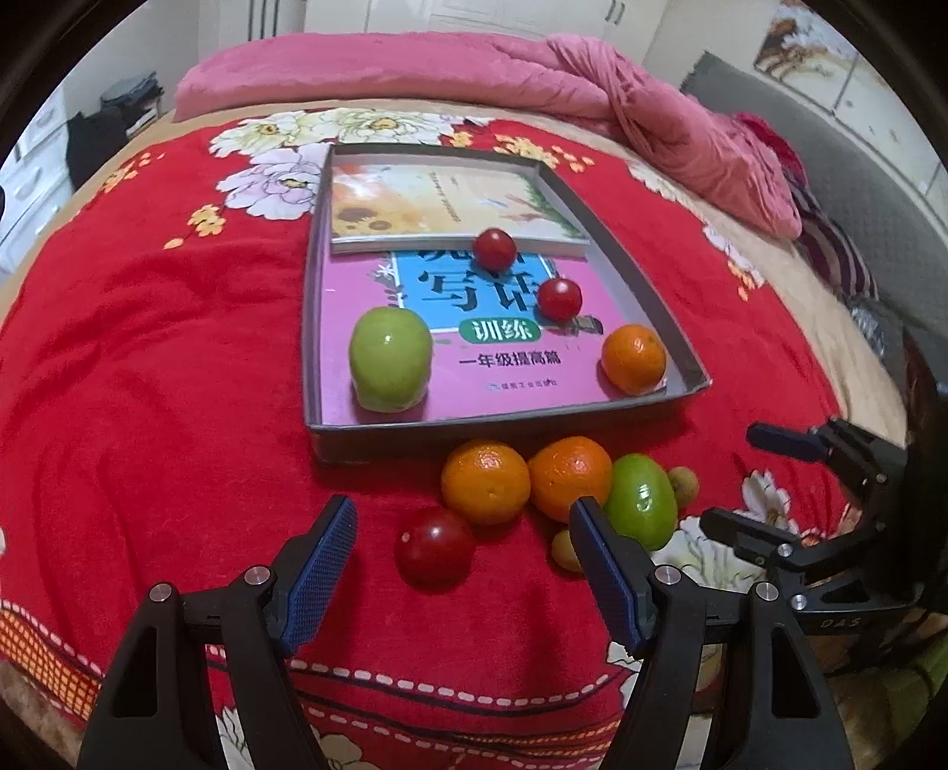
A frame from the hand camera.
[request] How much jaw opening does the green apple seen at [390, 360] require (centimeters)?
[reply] 3.5
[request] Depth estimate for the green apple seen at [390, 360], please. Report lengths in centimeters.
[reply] 14.6
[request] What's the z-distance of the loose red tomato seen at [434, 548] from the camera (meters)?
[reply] 0.133
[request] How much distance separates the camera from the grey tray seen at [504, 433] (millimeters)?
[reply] 159
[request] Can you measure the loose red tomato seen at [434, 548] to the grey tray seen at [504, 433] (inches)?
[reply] 2.3
